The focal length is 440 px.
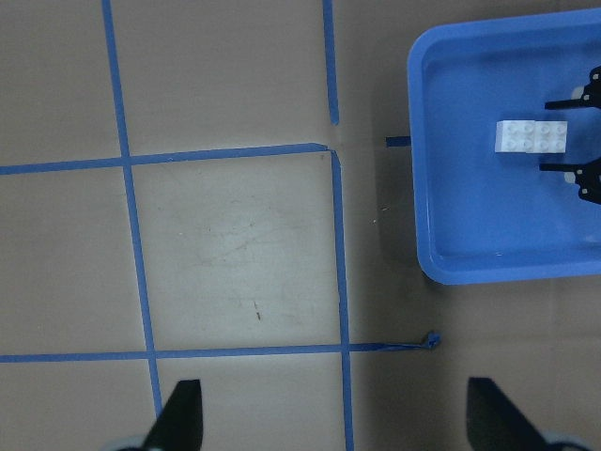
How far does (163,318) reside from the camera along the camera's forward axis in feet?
1.748

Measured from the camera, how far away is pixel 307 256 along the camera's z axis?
50.9 cm

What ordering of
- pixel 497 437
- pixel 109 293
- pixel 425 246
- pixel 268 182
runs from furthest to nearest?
1. pixel 109 293
2. pixel 268 182
3. pixel 425 246
4. pixel 497 437

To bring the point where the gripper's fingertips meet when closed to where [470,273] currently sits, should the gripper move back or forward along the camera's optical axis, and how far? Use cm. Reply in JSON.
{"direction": "forward", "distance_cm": 30.7}

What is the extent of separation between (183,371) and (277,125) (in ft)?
1.058

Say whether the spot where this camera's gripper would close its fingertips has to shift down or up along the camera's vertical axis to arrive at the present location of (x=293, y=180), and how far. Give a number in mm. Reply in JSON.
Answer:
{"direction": "up", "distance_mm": 110}

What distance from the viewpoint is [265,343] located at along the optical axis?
530 millimetres

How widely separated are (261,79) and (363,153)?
0.456 ft

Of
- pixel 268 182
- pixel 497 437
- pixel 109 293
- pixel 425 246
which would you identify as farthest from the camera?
pixel 109 293

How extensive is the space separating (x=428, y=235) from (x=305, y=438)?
30.0 cm

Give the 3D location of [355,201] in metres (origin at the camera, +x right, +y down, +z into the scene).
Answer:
(0.060, -0.029, 0.494)

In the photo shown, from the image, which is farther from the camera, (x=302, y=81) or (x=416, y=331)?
(x=416, y=331)

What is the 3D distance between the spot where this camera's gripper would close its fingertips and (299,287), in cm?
35.6

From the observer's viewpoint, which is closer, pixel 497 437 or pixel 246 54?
pixel 497 437

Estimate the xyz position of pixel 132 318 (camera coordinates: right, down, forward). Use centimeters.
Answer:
(-20.9, 11.3, 53.5)

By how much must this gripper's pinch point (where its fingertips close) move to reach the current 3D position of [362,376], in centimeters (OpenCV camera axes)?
(5.9, 12.4, 36.9)

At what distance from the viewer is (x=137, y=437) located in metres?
0.562

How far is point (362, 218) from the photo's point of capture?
1.631 ft

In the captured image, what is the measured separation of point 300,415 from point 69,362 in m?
0.300

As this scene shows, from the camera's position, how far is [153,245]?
1.699ft

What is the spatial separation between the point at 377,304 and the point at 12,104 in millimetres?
482

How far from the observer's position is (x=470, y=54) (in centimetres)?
45.8

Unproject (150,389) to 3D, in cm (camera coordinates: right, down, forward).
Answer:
(-19.2, 20.5, 55.0)

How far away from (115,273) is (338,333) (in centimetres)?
27.8

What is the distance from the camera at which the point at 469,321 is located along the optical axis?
1.672ft

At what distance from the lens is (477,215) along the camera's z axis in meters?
0.487

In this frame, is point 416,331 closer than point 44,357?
Yes
